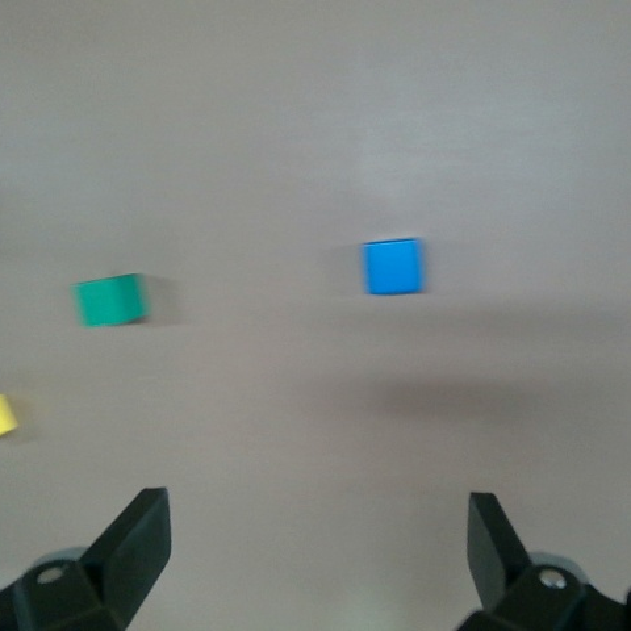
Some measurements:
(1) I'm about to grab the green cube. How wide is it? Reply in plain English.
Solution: Something like 6.8 centimeters.
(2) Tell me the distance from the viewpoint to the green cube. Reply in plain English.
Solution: The camera is 54.3 centimeters from the green cube.
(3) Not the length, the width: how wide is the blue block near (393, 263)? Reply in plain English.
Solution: About 5.5 centimeters.
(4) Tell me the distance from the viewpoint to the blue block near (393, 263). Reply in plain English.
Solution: Roughly 48.2 centimeters.
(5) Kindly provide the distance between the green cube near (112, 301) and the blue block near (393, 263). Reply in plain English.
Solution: 30.5 centimeters or so.
